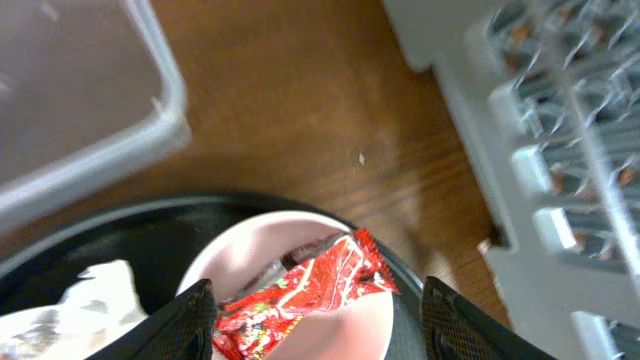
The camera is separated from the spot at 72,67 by 0.21m.
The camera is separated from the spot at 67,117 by 0.20m.
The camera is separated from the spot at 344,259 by 0.18m.
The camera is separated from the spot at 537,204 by 0.20m.
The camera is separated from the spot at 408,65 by 0.26m.
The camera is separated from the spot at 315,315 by 0.22m.
